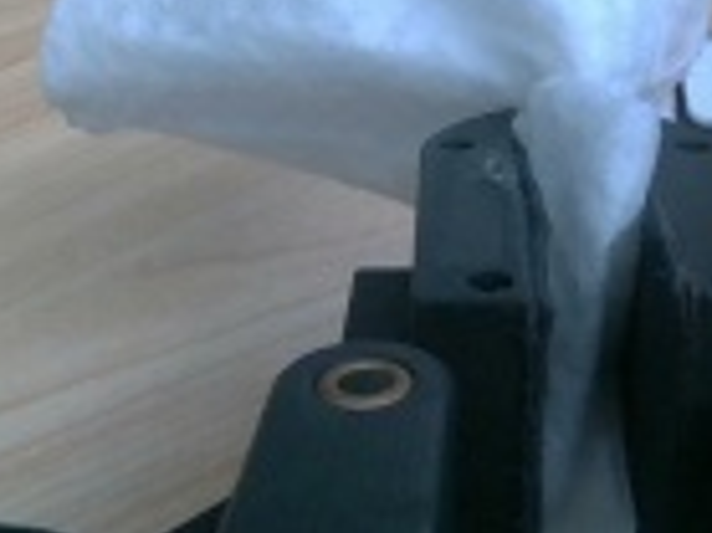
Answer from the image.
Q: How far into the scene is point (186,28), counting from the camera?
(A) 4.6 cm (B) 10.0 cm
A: B
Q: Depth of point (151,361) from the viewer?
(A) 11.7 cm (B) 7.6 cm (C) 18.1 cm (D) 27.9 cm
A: C
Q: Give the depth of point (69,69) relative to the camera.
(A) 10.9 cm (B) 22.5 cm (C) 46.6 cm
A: A
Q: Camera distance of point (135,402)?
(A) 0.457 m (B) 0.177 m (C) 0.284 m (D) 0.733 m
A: B
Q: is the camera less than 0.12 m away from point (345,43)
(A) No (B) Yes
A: B
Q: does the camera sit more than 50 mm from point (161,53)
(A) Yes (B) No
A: A
